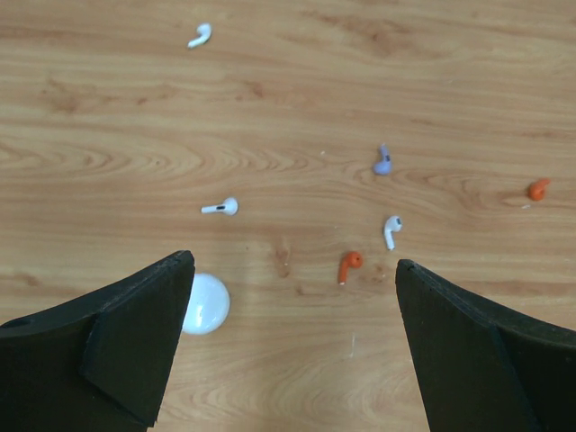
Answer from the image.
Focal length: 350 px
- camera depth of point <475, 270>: 34 cm.
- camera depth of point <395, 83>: 39 cm.
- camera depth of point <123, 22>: 37 cm.
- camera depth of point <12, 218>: 30 cm.
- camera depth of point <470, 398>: 8 cm.
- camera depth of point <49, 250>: 30 cm.
